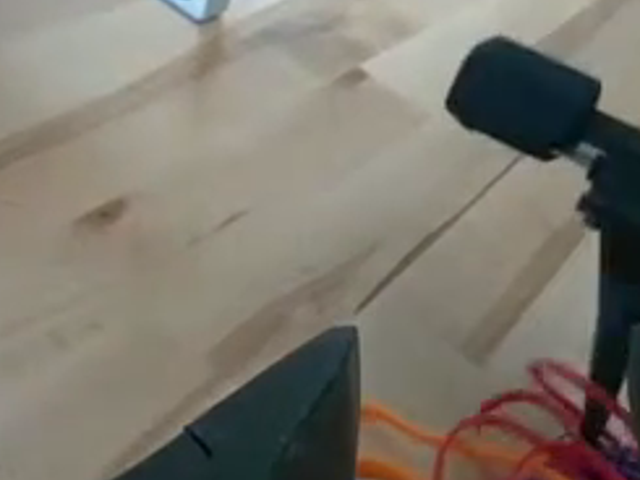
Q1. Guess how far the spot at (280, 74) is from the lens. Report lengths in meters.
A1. 0.375 m

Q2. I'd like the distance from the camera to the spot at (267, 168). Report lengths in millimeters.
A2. 328 mm

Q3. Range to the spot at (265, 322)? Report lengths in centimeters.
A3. 27.5 cm

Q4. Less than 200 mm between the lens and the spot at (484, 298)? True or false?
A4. false

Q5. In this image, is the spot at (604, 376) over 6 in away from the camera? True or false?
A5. true

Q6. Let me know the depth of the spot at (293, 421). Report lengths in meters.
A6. 0.078 m

